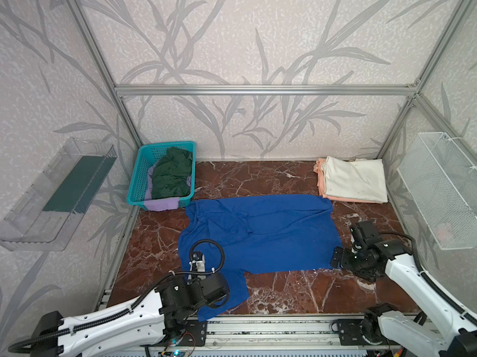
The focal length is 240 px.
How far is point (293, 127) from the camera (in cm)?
114.4
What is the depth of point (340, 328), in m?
0.75
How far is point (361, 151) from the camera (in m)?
1.25
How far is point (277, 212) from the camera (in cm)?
103.7
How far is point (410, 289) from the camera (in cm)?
51.6
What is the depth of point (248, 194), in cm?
110.0
